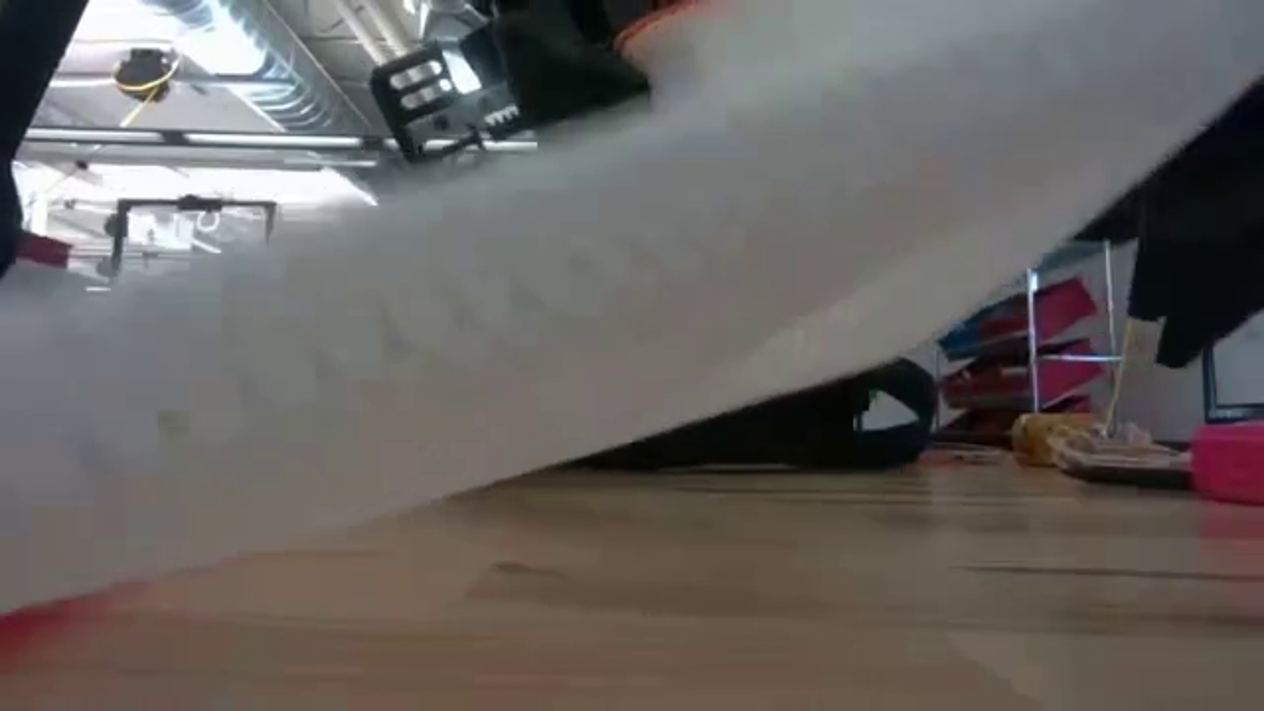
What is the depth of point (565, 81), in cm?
26.7
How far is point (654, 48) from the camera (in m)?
0.270
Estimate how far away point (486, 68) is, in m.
0.380
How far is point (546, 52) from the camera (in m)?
0.246
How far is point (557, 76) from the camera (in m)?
0.264
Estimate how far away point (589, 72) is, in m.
0.231
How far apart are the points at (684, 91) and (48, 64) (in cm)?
40.2
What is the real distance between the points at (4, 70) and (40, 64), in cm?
2.0
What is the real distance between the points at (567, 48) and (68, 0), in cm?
36.8
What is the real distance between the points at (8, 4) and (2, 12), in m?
0.006
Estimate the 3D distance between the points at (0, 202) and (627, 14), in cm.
40.0
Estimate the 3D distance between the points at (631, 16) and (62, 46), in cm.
39.1
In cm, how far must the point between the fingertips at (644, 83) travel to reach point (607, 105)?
2.5
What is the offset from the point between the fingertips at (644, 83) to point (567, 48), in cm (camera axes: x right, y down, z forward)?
-2.8, -2.4, 2.6
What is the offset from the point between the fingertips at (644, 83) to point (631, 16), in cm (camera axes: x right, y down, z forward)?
-0.5, -3.8, 2.9
